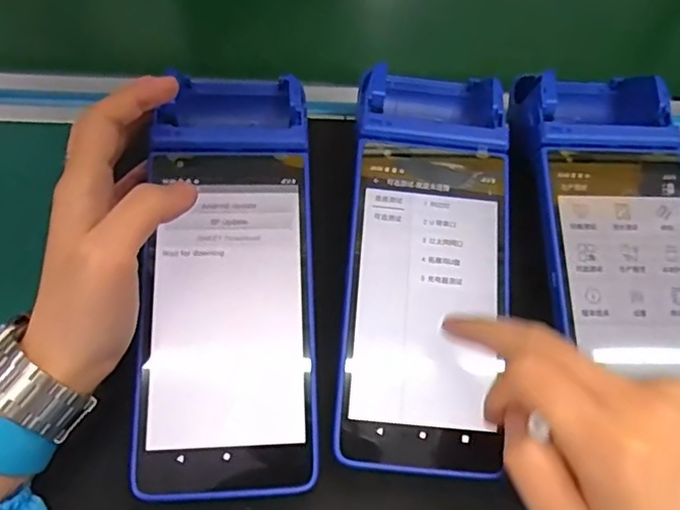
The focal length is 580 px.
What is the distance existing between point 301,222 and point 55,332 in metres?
0.12

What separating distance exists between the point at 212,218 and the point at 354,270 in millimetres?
74

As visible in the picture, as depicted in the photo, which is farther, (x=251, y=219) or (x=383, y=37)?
(x=383, y=37)

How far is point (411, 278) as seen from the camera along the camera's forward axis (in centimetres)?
28.5

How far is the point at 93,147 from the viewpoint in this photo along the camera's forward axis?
0.823ft

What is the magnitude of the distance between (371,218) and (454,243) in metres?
0.04

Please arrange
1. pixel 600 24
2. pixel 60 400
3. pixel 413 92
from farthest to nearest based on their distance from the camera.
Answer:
pixel 600 24 → pixel 413 92 → pixel 60 400

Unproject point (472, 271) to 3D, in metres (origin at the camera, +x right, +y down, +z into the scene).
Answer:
(0.066, 0.008, 0.289)

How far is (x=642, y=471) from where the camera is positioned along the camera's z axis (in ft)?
0.58

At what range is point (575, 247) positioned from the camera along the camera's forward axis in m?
0.30

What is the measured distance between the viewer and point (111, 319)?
228 mm

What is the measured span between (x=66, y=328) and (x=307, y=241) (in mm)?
114

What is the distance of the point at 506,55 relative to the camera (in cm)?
105.7

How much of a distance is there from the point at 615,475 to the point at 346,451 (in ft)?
0.38

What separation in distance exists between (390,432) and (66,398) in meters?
0.14

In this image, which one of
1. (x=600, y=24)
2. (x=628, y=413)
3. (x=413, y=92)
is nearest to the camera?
(x=628, y=413)

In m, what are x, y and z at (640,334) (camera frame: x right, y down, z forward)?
(0.147, 0.039, 0.284)

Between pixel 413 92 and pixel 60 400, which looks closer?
pixel 60 400

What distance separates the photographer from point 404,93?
0.36 m

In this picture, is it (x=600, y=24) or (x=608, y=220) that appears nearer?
(x=608, y=220)

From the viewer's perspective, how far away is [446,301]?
0.928ft

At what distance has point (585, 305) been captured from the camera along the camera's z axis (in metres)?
0.29

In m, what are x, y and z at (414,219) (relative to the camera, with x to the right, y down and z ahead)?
(0.038, -0.018, 0.295)
